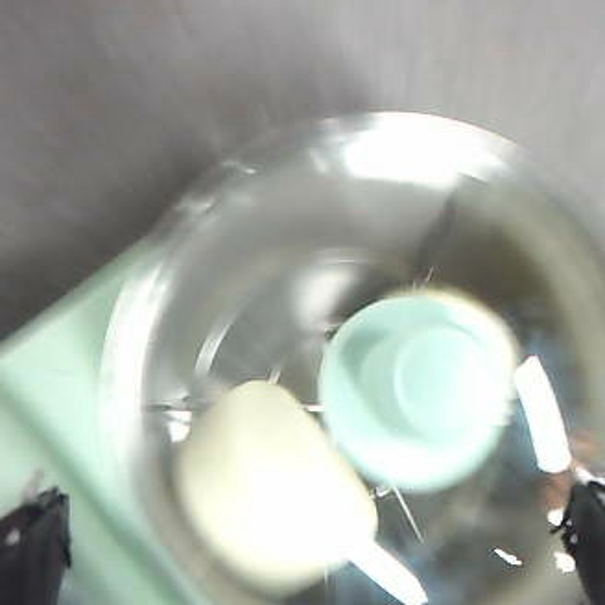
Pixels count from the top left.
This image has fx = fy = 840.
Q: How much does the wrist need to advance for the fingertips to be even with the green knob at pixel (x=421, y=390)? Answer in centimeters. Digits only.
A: 6.4
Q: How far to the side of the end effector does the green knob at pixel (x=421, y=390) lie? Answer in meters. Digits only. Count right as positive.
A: 0.021
